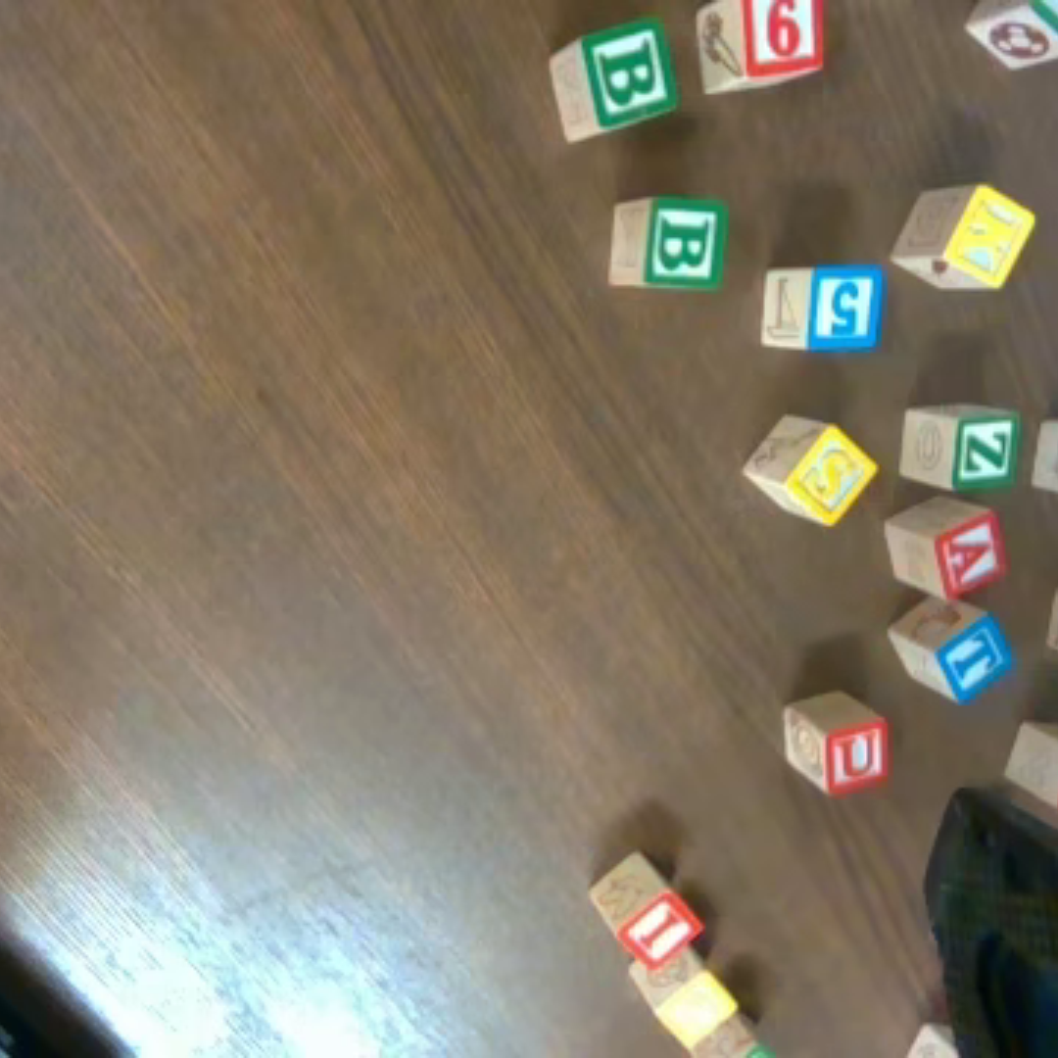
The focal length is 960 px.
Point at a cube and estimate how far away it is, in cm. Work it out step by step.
Pixel: (806, 468)
Edge pixels: (770, 432), (850, 505)
Size in the image = sqrt((850 - 770)^2 + (505 - 432)^2) = 108 px
Physical size: about 4.3 cm
Depth = focal length * physical size / size in the image = 960 * 4.3 / 108 = 38.2 cm
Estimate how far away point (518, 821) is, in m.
0.417
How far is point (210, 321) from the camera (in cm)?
34.1
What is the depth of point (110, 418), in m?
0.342
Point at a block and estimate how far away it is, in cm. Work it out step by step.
Pixel: (971, 224)
Edge pixels: (916, 212), (1015, 262)
Size in the image = sqrt((1015 - 916)^2 + (262 - 212)^2) = 111 px
Physical size: about 4.2 cm
Depth = focal length * physical size / size in the image = 960 * 4.2 / 111 = 36.3 cm
